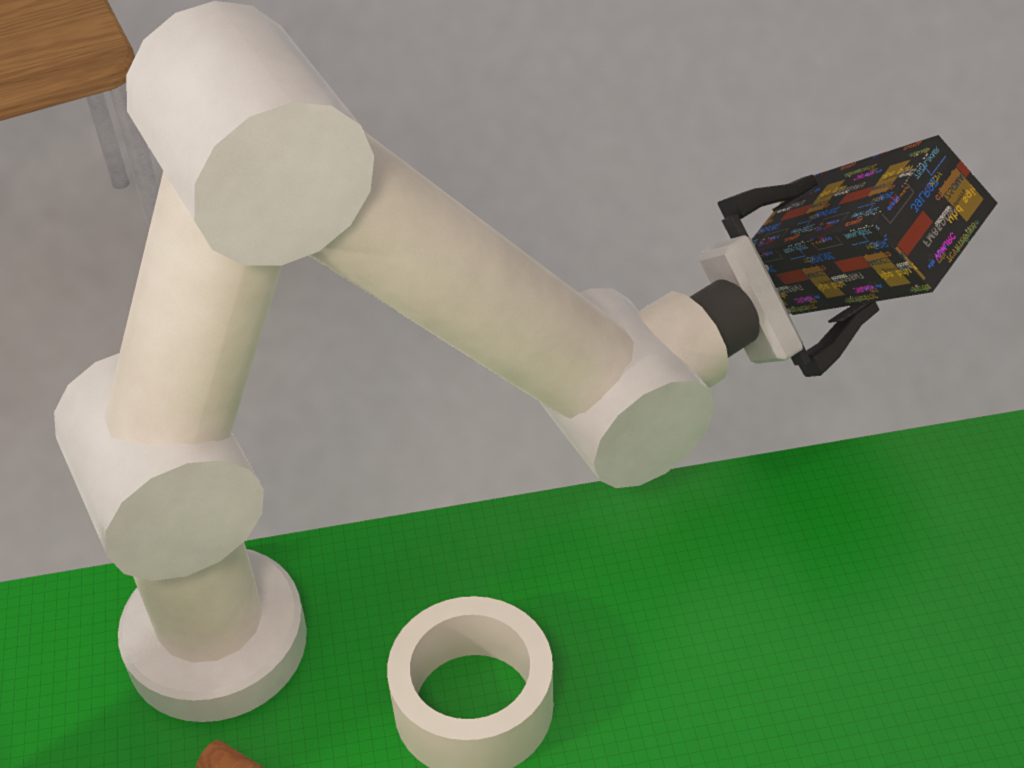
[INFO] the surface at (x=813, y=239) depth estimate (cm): 98.3
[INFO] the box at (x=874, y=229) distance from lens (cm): 92.3
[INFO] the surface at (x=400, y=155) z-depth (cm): 231.4
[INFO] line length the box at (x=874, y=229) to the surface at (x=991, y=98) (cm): 160.4
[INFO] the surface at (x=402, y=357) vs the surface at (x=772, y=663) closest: surface at (x=772, y=663)
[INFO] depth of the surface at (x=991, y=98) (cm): 237.2
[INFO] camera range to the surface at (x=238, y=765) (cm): 86.6
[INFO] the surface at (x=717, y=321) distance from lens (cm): 94.3
